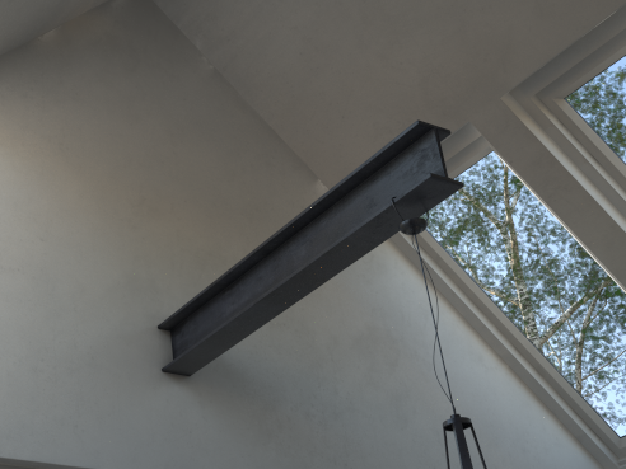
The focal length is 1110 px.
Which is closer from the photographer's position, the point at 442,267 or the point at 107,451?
the point at 107,451

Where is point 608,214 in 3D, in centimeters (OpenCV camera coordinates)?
(123, -8, 512)

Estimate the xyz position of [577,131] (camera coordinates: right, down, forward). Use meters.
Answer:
(1.11, -0.44, 5.14)

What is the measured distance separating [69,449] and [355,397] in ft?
4.97

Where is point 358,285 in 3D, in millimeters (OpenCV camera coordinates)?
(202, 245, 5464)

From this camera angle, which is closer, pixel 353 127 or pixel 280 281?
pixel 280 281

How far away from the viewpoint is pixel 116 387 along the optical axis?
4.30 m

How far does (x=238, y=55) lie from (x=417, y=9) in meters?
0.95

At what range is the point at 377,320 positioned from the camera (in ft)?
17.8

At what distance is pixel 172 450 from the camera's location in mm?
4321

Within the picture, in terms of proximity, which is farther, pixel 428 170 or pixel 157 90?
pixel 157 90

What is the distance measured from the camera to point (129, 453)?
4.18 m

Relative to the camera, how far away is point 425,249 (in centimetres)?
580

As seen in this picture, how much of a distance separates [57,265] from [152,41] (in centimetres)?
148

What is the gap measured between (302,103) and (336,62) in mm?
295

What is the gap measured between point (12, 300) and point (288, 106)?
1912 millimetres

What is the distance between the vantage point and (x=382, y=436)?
5.08m

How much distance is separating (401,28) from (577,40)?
0.73 meters

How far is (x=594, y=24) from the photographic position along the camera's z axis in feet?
15.5

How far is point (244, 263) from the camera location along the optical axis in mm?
4182

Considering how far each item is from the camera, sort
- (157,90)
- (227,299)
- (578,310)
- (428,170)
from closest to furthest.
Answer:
(428,170) → (227,299) → (157,90) → (578,310)

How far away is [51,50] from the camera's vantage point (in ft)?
16.3

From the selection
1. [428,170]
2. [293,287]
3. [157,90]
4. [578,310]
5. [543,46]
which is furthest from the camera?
[578,310]
